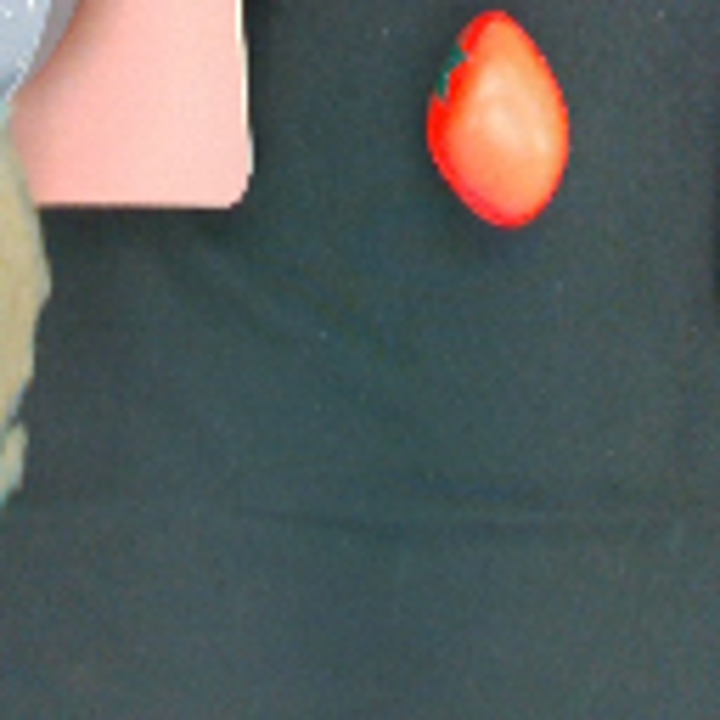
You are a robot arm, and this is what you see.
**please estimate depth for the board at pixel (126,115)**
about 26.9 centimeters

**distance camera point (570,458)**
about 35.7 centimeters

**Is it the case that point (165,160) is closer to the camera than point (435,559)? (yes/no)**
yes

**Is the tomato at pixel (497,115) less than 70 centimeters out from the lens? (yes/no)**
yes

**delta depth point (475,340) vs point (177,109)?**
about 7.0 centimeters

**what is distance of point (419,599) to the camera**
about 38.1 centimeters

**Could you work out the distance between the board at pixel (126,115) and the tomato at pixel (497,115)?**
about 14.8 centimeters

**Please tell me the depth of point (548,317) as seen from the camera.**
about 33.6 centimeters

